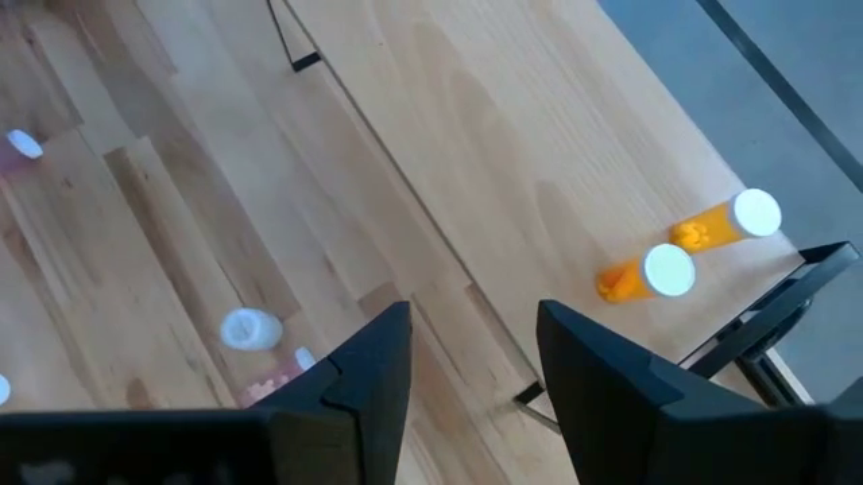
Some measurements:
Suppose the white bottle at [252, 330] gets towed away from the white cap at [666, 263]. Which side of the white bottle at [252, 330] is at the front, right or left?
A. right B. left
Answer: B. left
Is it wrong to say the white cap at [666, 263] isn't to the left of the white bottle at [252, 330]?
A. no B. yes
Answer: A. no
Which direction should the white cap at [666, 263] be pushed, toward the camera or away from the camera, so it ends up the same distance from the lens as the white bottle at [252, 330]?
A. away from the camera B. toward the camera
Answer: A. away from the camera
